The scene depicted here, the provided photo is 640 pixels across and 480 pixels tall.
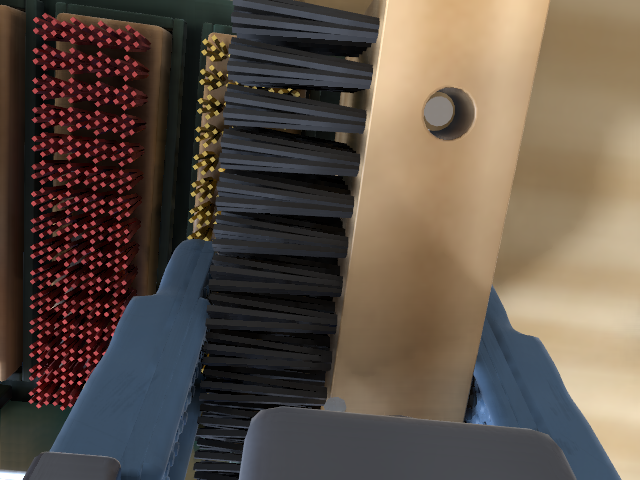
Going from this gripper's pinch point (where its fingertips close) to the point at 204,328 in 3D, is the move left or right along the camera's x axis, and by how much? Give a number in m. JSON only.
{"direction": "left", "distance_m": 0.027}

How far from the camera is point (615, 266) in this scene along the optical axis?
0.809ft

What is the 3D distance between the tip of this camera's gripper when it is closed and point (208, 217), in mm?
57

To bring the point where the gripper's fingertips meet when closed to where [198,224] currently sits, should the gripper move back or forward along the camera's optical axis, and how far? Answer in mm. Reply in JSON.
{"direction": "forward", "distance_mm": 29}

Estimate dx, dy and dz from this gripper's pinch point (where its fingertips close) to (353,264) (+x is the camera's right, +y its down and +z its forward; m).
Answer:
(0.004, -0.011, -0.045)

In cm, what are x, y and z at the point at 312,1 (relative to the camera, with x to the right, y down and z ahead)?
(-0.3, -9.3, 21.7)

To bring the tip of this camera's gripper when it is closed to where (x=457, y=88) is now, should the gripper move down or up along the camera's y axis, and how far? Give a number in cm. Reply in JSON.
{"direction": "up", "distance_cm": 4.5}

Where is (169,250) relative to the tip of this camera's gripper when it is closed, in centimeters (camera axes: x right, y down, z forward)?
(-6.3, -1.2, 6.4)

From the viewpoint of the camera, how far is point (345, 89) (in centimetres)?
12.7

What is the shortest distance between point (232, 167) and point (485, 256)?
5.4 centimetres

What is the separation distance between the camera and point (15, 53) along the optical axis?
196 mm

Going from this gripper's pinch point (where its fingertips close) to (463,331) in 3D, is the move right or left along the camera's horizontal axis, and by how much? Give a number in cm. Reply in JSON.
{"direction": "right", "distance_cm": 2.7}

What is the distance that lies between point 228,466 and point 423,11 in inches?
4.12

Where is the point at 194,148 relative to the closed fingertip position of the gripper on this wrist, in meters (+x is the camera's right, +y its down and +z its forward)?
(-0.050, -0.051, 0.054)

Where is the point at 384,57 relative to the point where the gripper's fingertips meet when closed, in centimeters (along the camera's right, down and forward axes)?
(0.9, -5.0, -5.4)

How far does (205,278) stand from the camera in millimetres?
132

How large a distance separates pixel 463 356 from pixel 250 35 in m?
0.081

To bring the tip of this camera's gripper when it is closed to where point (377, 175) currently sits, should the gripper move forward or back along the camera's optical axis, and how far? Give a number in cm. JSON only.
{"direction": "back", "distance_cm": 4.9}

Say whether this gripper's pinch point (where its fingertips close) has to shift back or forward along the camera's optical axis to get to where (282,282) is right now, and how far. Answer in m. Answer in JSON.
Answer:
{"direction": "back", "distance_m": 0.038}

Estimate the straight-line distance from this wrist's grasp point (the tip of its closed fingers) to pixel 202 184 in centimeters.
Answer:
6.7
